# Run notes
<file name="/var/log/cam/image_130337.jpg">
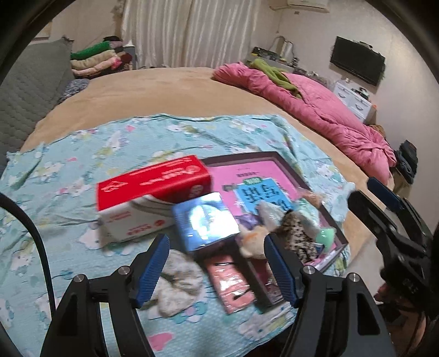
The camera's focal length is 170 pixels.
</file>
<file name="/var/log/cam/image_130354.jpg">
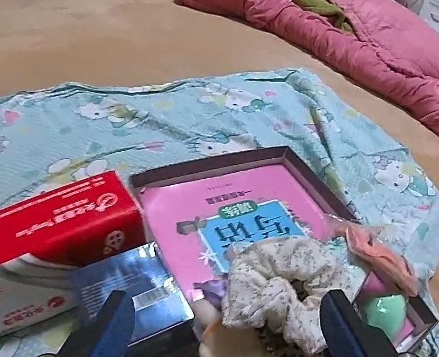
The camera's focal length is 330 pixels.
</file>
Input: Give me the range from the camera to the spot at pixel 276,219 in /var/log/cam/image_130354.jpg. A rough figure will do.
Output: Roughly 380 millimetres.
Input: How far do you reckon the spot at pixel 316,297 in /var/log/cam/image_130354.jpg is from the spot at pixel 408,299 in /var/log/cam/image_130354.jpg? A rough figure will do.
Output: Roughly 130 millimetres.
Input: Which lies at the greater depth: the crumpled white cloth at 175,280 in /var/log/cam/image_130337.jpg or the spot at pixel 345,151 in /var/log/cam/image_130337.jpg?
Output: The spot at pixel 345,151 in /var/log/cam/image_130337.jpg.
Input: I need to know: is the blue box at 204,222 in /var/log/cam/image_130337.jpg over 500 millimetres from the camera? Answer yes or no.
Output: No.
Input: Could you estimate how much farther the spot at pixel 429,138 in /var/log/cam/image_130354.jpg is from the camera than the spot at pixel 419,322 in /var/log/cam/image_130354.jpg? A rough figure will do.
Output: Roughly 350 millimetres.
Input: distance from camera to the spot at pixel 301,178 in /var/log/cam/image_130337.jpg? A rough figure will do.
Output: Roughly 370 millimetres.
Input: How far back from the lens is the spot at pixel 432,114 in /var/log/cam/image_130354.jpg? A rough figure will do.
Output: Roughly 657 millimetres.
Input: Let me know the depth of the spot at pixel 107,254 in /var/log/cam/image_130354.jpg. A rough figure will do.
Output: Roughly 251 millimetres.
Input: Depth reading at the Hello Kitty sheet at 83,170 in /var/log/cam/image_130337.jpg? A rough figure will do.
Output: Roughly 316 millimetres.
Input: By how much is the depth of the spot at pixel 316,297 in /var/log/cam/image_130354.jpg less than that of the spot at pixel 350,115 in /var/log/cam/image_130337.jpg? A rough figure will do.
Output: 472 millimetres.
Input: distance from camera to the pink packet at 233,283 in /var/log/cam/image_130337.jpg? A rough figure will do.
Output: Roughly 215 millimetres.
